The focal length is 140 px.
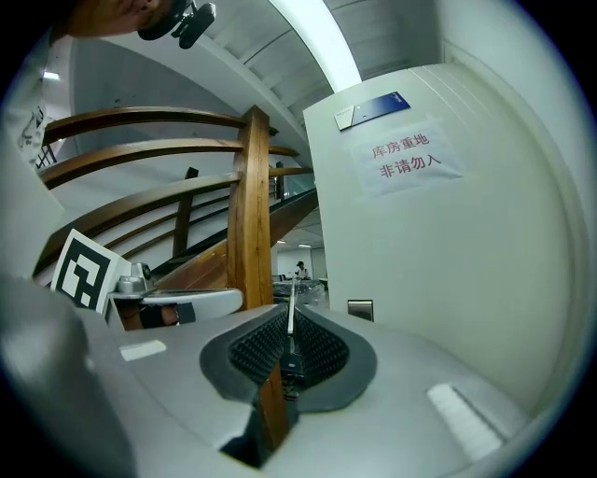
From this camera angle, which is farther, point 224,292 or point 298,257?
point 298,257

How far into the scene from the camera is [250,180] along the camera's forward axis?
0.639 m

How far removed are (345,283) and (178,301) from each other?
394mm

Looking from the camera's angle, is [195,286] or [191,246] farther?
[191,246]

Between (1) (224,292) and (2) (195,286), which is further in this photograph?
(2) (195,286)

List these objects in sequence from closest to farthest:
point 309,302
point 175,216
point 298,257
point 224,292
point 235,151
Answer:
point 224,292
point 235,151
point 309,302
point 175,216
point 298,257

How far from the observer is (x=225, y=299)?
0.411ft

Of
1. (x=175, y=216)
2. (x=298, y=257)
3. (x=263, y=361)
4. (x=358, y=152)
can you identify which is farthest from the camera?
(x=298, y=257)

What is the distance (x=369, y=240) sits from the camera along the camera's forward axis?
1.221 ft

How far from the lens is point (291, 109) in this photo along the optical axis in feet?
3.340

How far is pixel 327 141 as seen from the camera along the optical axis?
1.592 feet

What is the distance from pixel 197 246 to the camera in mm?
1360

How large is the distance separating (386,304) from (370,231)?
0.206m

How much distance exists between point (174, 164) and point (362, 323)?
2.329 m

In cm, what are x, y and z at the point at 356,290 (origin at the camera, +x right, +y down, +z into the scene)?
(16.7, 15.4, 37.3)

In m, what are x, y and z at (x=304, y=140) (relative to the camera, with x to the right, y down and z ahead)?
(0.057, -0.899, 1.163)

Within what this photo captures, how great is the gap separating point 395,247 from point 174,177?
2254 mm

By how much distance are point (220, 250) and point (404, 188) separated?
0.738 m

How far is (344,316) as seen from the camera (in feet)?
0.272

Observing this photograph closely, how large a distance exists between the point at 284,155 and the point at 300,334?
1.340 metres

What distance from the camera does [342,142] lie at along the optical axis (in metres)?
0.449

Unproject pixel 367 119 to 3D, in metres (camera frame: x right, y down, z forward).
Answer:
(0.252, -0.434, 0.398)

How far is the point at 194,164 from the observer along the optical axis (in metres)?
1.614
